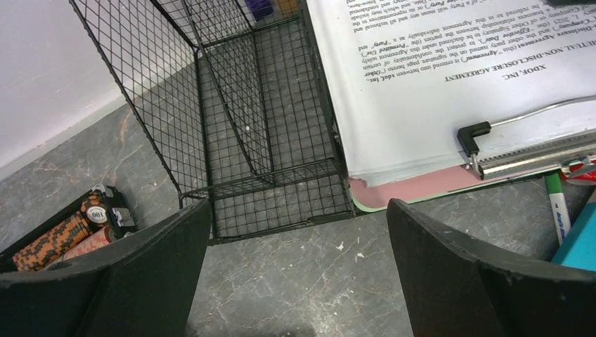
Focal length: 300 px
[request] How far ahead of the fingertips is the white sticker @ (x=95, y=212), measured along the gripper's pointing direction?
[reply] 13.7 centimeters or so.
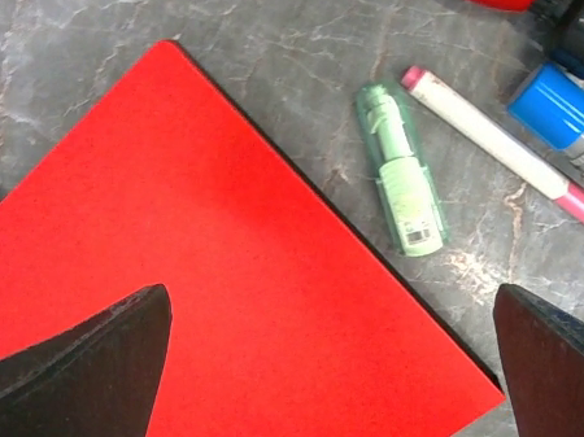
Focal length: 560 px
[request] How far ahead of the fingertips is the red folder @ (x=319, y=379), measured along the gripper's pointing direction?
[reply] 4.0 centimeters or so.
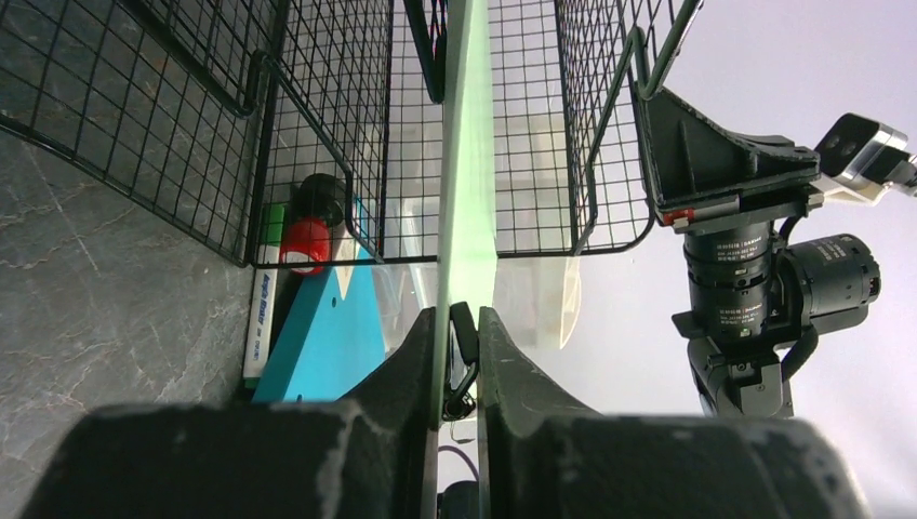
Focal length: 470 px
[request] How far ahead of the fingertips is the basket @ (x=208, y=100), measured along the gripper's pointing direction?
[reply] 16.0 centimeters or so.
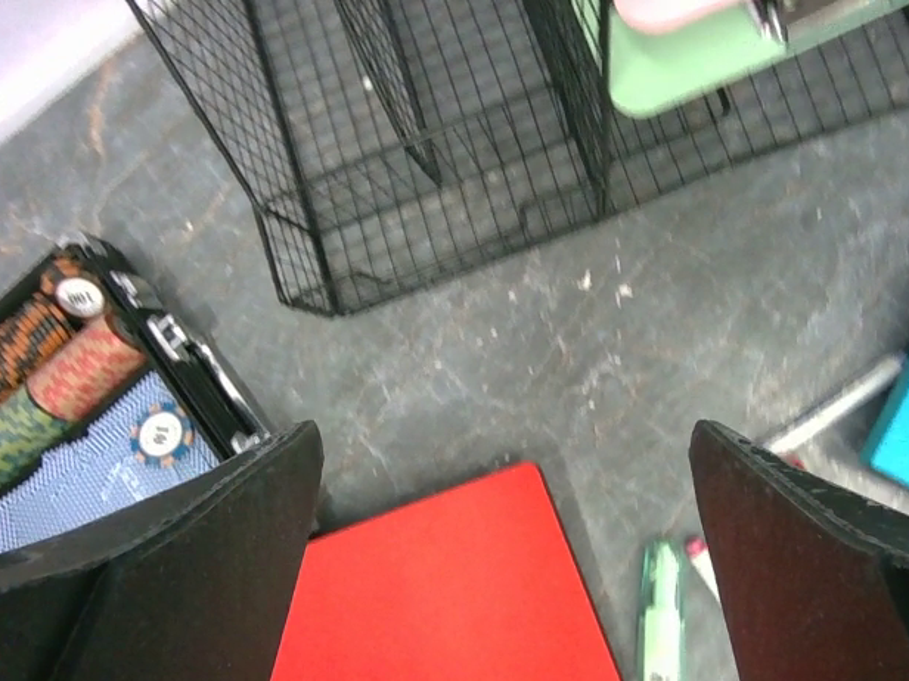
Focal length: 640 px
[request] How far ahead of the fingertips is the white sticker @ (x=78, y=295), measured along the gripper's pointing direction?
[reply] 21.8 centimeters or so.
